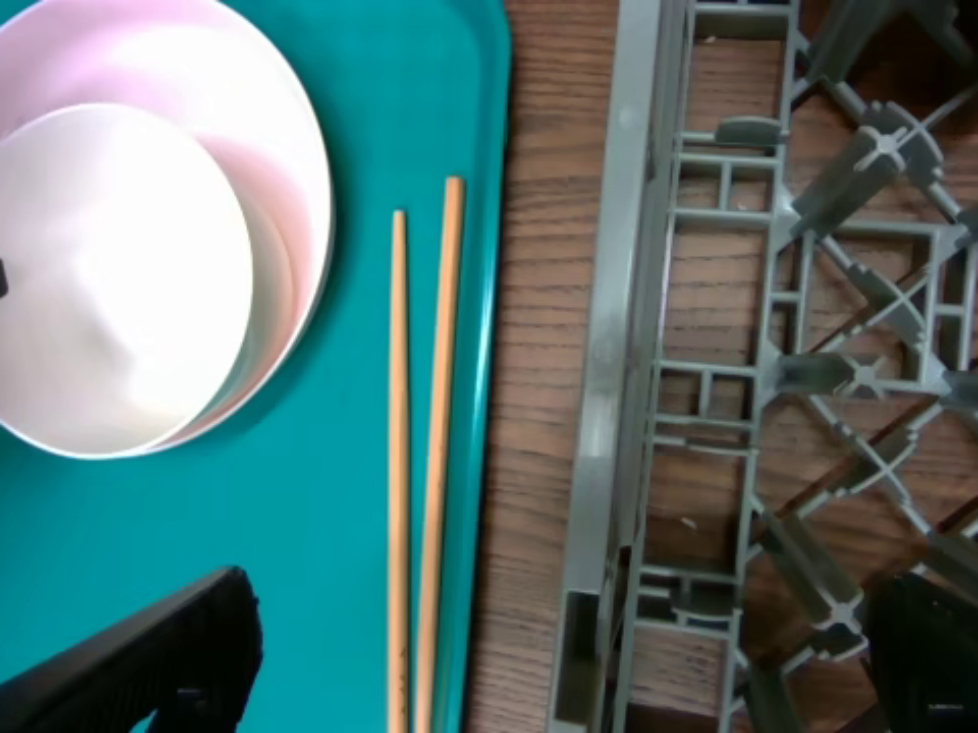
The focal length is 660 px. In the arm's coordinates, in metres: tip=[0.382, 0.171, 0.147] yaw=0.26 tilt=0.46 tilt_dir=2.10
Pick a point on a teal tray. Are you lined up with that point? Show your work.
Teal tray: at (60, 540)
Going straight down, the gripper lands at: (592, 525)
Gap right in the picture: about -0.234 m
Gap up in the picture: about -0.038 m
Picture right, in the arm's axes = (cos(yaw), sin(yaw)) = (cos(0.26), sin(0.26)) = (0.966, 0.257)
Picture up, in the arm's axes = (-sin(yaw), cos(yaw)) = (-0.257, 0.966)
Move = gap right * picture right + gap up * picture up = -0.234 * (0.966, 0.257) + (-0.038) * (-0.257, 0.966) = (-0.216, -0.097) m
Goal = tip + move = (0.382, 0.171) + (-0.216, -0.097) = (0.166, 0.074) m
Distance to move = sqrt((-0.216)^2 + (-0.097)^2) = 0.237 m
Lined up (within 0.02 m)? 0.237 >= 0.02, so no
